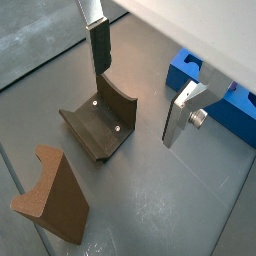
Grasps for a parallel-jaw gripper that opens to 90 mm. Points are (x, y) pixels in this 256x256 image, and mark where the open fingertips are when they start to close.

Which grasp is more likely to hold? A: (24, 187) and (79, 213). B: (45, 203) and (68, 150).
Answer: A

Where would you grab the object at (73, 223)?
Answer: [[44, 249], [66, 149]]

